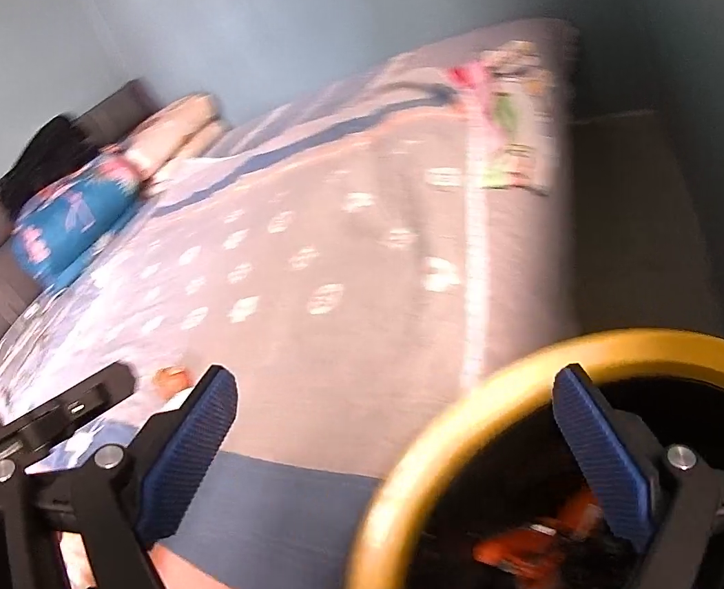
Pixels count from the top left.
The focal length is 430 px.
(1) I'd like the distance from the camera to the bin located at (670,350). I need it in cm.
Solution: It's roughly 19.2 cm from the lens.
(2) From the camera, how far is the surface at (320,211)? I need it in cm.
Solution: About 67.8 cm from the camera.
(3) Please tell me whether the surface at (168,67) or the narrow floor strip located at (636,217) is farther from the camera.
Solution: The surface at (168,67) is more distant.
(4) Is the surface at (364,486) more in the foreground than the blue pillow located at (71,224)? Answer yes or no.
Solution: Yes.
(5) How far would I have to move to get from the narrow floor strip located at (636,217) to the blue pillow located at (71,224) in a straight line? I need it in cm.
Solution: My estimate is 198.7 cm.
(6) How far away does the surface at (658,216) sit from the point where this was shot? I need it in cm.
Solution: The camera is 92.5 cm from the surface at (658,216).
